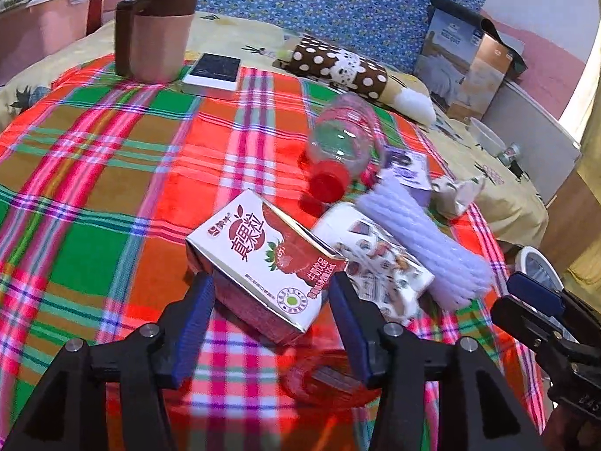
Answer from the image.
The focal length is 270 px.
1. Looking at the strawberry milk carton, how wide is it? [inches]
approximately 2.7 in
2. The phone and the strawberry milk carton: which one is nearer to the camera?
the strawberry milk carton
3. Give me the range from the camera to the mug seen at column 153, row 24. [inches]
approximately 9.2 in
